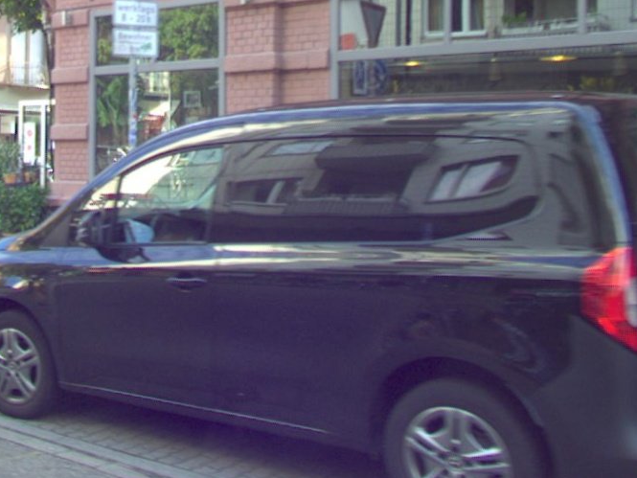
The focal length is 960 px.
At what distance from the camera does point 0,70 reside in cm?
3754

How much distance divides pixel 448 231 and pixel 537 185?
1.28 feet

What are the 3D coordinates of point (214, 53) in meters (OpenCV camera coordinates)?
(-1.12, -1.96, 10.35)

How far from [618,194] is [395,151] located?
2.97 ft

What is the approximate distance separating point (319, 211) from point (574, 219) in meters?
1.04

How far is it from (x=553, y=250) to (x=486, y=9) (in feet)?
35.2

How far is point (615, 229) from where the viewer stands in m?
3.89

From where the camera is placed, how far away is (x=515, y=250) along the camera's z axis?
398cm

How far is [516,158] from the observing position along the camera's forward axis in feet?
13.4

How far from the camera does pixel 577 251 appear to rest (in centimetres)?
406

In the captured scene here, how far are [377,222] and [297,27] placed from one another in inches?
238

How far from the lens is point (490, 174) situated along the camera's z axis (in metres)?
4.13

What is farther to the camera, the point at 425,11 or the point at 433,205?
the point at 425,11

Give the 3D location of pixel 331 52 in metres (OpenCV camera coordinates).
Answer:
(0.13, -1.82, 9.73)

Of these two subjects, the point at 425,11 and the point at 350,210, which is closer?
the point at 350,210

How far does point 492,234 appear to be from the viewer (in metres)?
4.08

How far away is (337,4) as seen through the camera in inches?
382

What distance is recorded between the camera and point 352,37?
32.8ft

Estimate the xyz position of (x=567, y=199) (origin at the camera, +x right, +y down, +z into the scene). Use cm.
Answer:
(93, -16, 401)

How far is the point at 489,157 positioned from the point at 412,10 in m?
10.6
